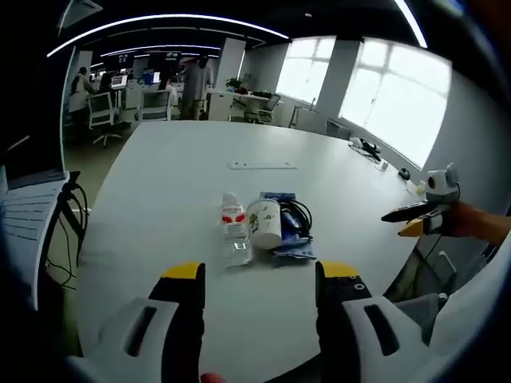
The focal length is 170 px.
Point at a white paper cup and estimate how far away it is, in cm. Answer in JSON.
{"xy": [263, 211], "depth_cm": 31.4}
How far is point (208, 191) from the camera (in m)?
0.452
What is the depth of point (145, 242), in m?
0.274
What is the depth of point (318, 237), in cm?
40.6
